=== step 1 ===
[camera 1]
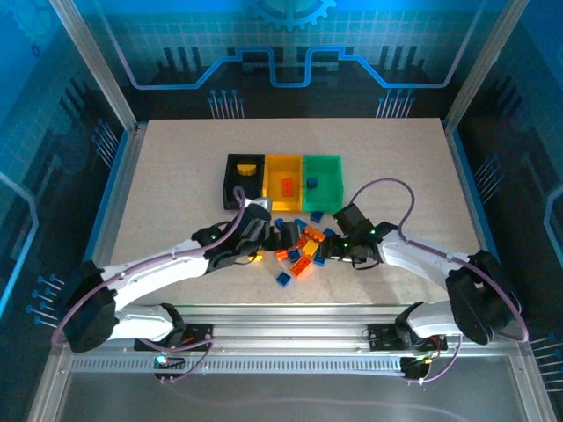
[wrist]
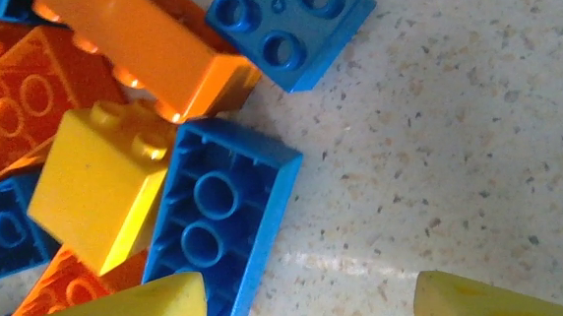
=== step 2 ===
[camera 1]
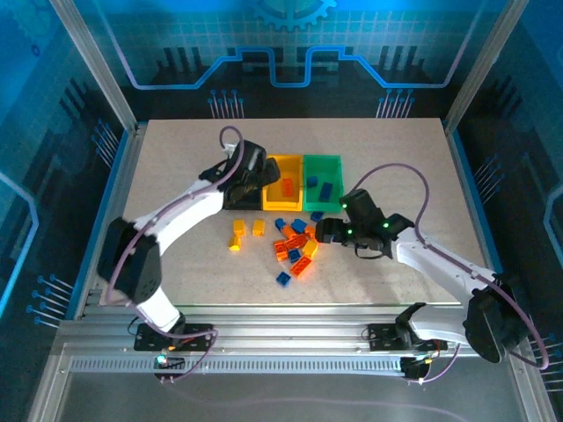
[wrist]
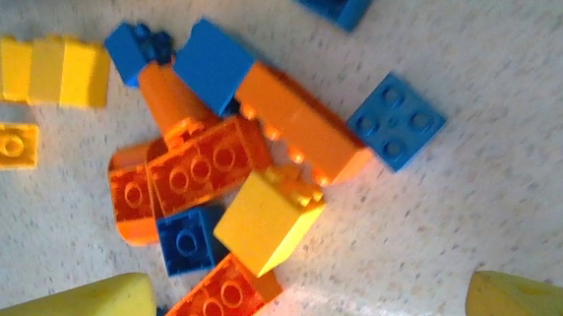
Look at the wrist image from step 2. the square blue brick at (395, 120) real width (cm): 3.1
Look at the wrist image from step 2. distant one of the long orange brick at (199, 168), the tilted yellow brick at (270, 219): long orange brick
